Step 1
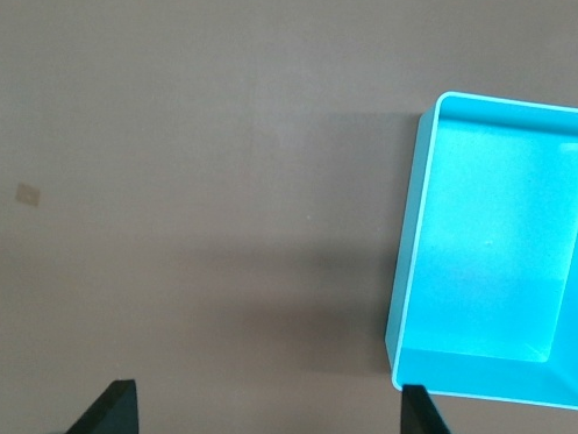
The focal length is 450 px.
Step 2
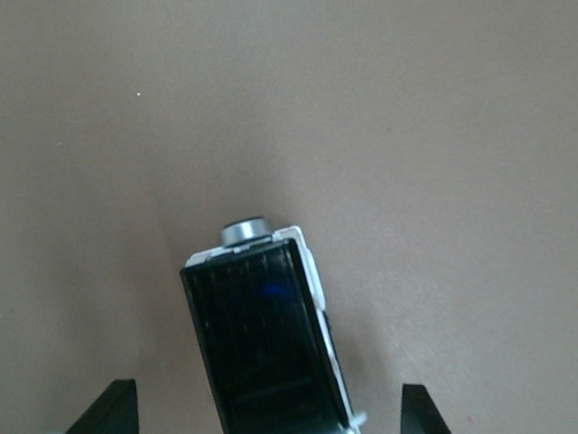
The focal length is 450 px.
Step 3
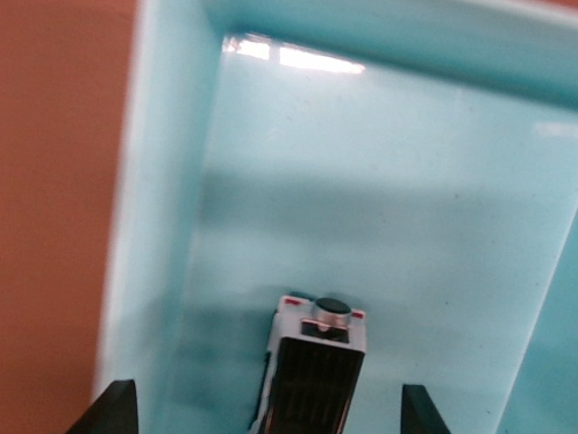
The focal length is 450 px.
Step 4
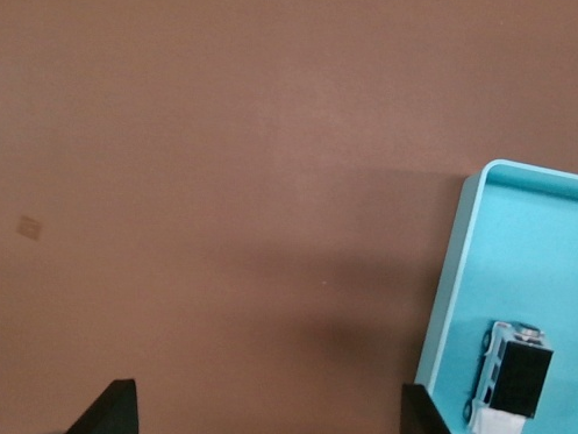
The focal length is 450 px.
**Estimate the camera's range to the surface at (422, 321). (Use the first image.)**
56.7 centimetres.

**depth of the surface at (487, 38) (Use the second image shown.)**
21.3 centimetres.

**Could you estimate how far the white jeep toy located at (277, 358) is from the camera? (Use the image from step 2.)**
15.8 centimetres.

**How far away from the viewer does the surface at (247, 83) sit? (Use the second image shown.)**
21.3 centimetres.

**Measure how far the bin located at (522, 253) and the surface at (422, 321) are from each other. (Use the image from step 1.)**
15.1 centimetres.

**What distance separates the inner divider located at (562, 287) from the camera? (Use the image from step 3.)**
25.2 centimetres.

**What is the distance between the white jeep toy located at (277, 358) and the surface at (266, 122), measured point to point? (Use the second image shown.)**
10.8 centimetres.

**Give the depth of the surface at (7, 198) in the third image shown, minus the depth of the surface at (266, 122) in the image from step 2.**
4.5 centimetres.

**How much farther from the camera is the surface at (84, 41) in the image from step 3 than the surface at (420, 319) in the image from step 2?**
4.2 centimetres.

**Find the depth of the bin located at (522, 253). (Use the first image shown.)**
54.9 centimetres.

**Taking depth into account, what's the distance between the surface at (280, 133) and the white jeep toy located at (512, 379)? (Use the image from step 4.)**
33.3 centimetres.

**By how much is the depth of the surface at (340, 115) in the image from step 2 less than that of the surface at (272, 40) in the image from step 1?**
31.9 centimetres.

